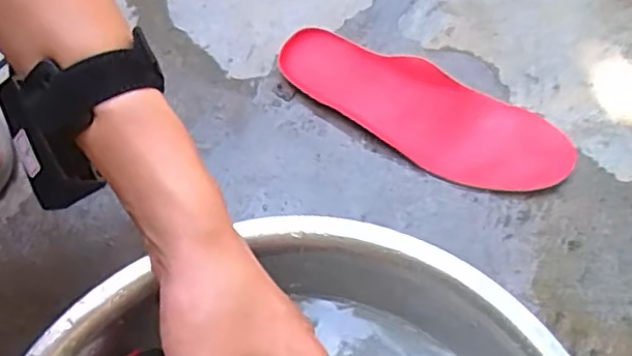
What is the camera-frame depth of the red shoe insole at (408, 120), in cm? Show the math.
Edge pixels: (282, 43), (564, 180)
Physical size parallel to the image plane ≈ 26.5 cm
Size in pixels = sqrt((564 - 282)^2 + (180 - 43)^2) = 314 px
Focal length ≈ 620 px
Depth = focal length * physical size / size in pixels = 620 * 26.5 / 314 = 52.3 cm
